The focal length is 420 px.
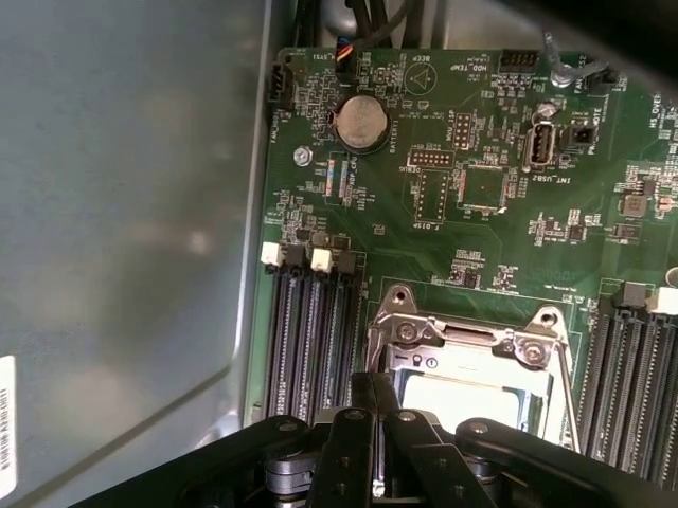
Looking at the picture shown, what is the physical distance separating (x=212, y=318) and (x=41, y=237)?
7.8 cm

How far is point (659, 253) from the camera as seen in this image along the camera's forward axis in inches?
5.70

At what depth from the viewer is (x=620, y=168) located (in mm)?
146

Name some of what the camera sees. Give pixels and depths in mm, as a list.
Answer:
- steel-framed square socket (465,337): 157 mm

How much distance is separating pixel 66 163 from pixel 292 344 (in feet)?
0.371

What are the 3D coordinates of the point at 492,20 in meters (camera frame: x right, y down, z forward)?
(0.061, -0.095, 0.165)

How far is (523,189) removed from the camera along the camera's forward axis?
0.506 ft

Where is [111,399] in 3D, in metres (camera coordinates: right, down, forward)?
(-0.062, 0.038, 0.112)

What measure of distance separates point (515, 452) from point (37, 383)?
0.108 m

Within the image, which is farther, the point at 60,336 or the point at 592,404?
the point at 592,404

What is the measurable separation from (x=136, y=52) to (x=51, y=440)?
0.312 ft

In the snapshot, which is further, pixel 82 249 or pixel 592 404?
pixel 592 404

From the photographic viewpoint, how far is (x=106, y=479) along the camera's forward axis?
0.375 ft

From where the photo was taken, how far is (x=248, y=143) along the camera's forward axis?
16.9 centimetres

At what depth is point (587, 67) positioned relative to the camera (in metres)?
0.143

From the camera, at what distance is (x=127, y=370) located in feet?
0.384

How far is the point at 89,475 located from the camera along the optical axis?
0.108 meters

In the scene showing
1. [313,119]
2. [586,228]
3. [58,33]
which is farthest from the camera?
[313,119]
